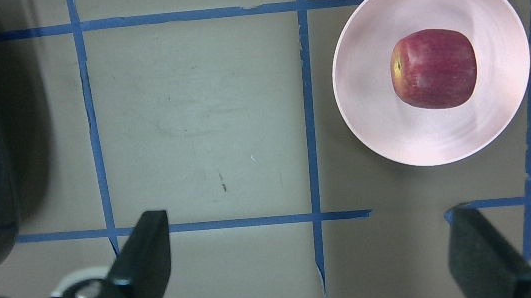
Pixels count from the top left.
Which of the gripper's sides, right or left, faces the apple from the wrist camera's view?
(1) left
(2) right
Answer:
2
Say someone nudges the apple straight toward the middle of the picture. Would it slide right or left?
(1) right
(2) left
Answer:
2
